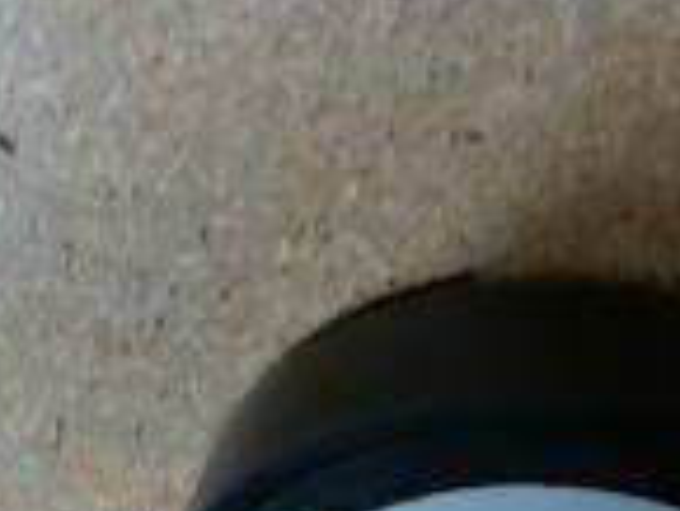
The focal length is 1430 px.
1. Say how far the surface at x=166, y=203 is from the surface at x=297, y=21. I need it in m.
0.035 m.
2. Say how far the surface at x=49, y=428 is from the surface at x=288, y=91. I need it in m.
0.074 m.
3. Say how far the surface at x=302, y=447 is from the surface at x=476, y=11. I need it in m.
0.059 m.
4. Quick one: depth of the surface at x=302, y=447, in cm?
18.2 cm.
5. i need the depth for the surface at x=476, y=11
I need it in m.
0.179 m.
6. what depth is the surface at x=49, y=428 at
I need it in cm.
22.9 cm.
